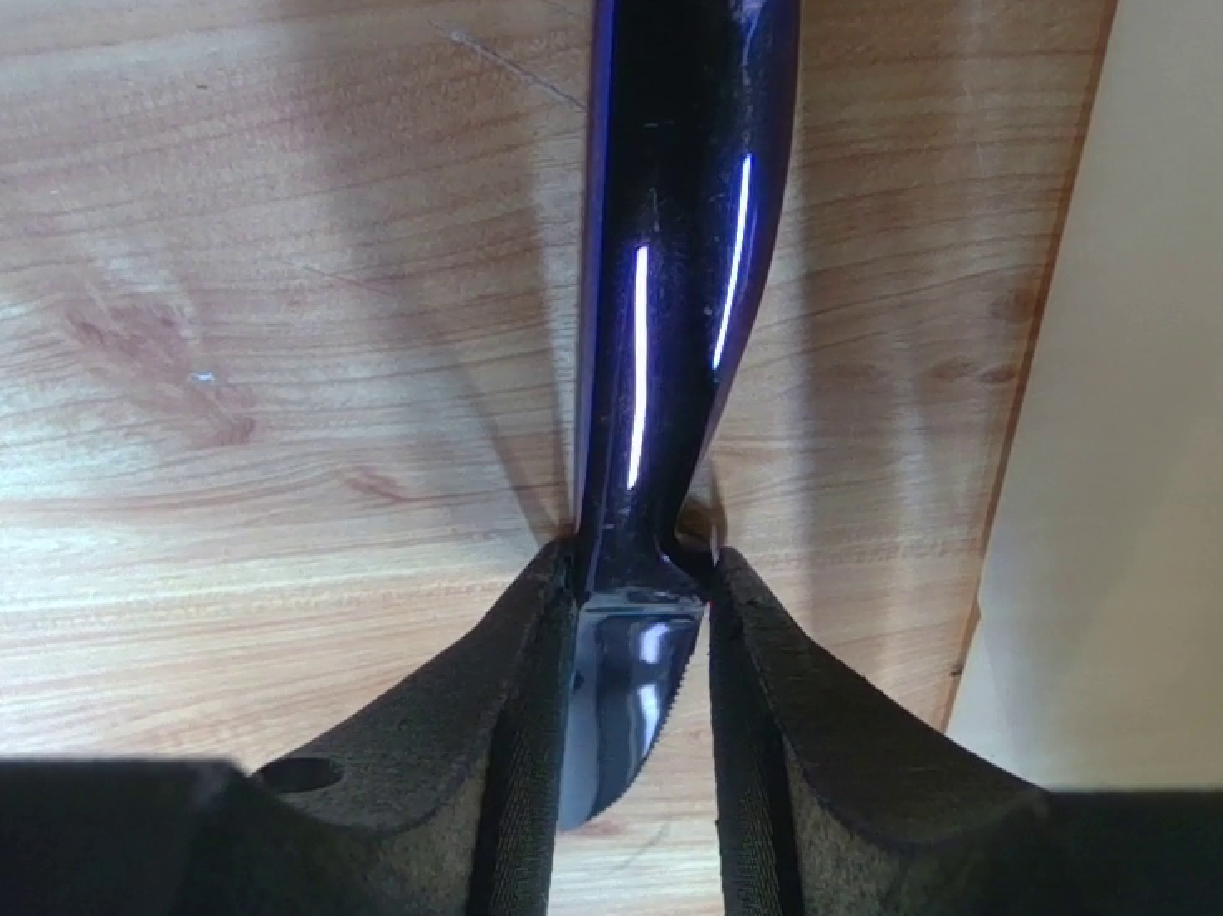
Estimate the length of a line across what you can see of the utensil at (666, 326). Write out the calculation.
Physical span ≈ 1.7 cm
Endpoints: (583, 322), (747, 330)
Span in the image = sqrt((747 - 583)^2 + (330 - 322)^2) = 164 px
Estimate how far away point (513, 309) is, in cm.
11.1
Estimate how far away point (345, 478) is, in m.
0.13
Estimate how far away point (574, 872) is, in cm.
27.8
